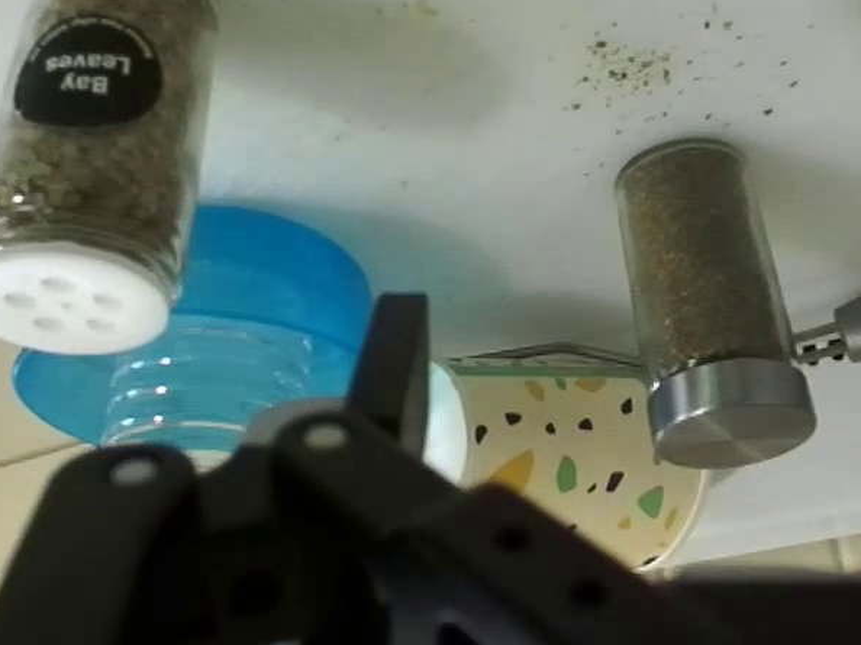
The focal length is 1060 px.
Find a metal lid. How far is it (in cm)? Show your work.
Position in the image: (729, 409)
Endpoints: (652, 426), (809, 400)
Apparent span = sqrt((809 - 652)**2 + (426 - 400)**2) = 159 px
Physical span ~ 4.2 cm
Distance = focal length * physical span / apparent span = 1060 * 4.2 / 159 = 28.0 cm
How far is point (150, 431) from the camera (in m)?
0.323
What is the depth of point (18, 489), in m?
0.851
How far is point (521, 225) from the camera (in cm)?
35.6
